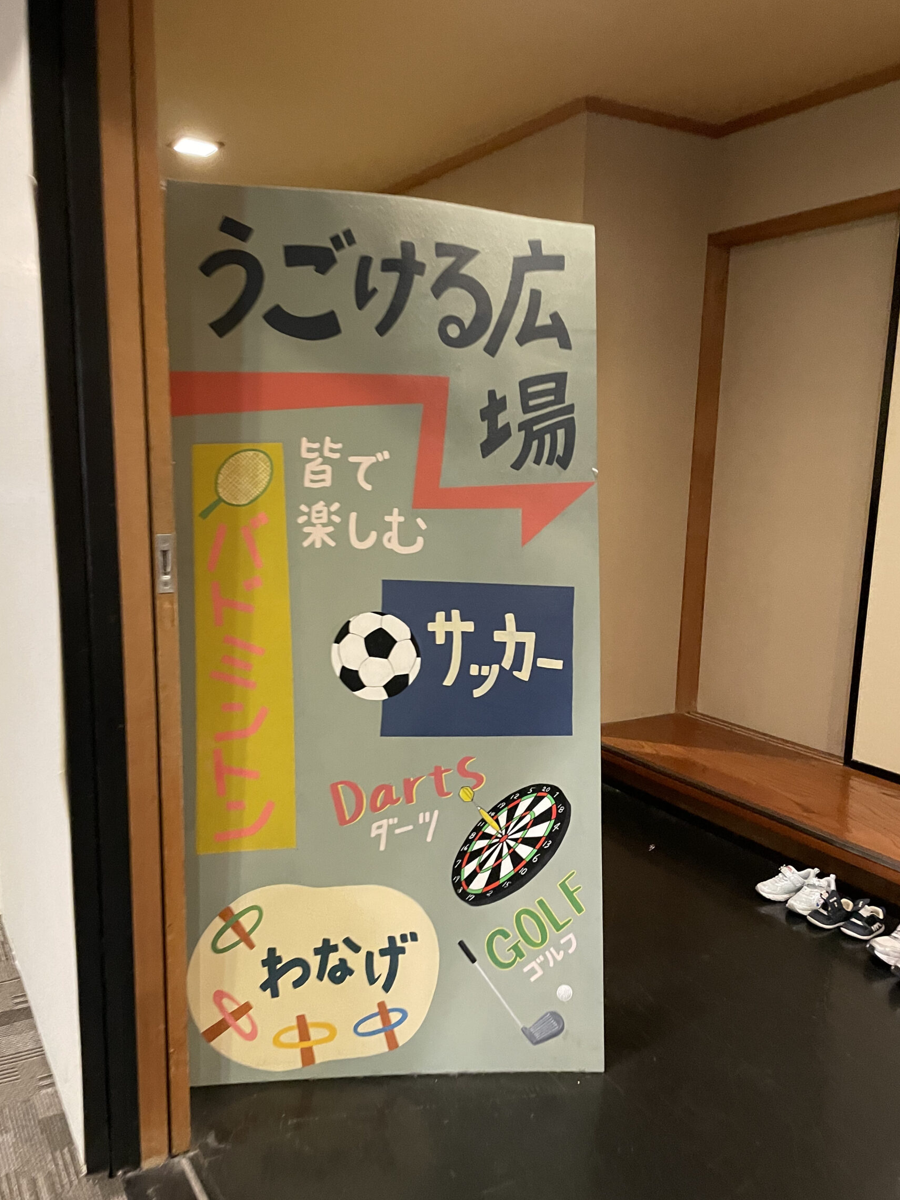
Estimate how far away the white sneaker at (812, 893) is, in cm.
304.5
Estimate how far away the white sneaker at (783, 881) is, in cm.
312.3
